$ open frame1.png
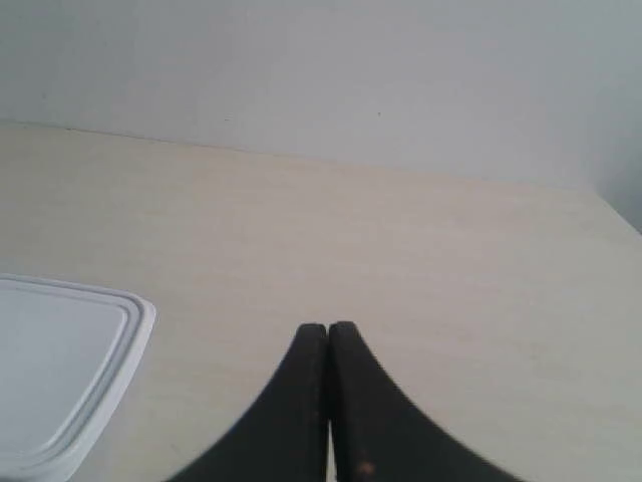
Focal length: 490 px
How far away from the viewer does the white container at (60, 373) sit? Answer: That's 27.8 centimeters.
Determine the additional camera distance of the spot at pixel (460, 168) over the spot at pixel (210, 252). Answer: Depth difference is 22.8 centimeters.
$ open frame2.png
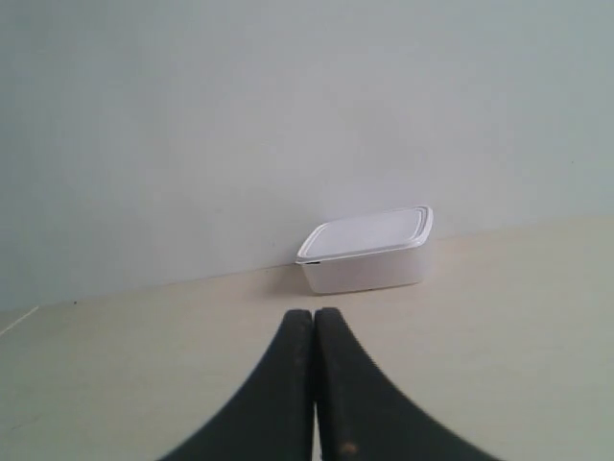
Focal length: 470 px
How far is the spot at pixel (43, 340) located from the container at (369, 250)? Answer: They're about 61.7 centimeters apart.
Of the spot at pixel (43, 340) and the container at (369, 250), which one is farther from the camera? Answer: The spot at pixel (43, 340), I'd say.
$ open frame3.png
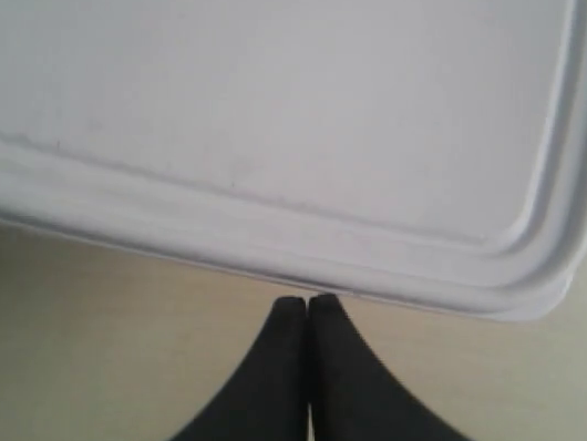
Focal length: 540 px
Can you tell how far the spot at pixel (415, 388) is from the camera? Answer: 17.9 centimeters, roughly.
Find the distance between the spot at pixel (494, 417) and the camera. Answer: Depth: 18.1 centimeters.
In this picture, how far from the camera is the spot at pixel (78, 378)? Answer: Roughly 16.8 centimeters.
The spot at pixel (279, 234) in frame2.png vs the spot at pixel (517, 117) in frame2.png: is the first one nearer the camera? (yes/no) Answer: No.
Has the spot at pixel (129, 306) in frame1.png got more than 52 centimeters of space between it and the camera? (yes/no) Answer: No.
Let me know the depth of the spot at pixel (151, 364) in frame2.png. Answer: That's 64.2 centimeters.
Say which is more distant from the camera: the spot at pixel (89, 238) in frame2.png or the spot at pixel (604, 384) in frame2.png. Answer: That's the spot at pixel (89, 238) in frame2.png.
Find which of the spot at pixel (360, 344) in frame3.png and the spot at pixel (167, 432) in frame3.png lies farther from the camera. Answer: Probably the spot at pixel (167, 432) in frame3.png.
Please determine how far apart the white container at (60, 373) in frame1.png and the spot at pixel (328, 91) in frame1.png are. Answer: Straight line: 47.8 centimeters.
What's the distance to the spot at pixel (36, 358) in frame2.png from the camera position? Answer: It's 77.9 centimeters away.
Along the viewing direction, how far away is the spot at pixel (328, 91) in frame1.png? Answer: Depth: 65.1 centimeters.
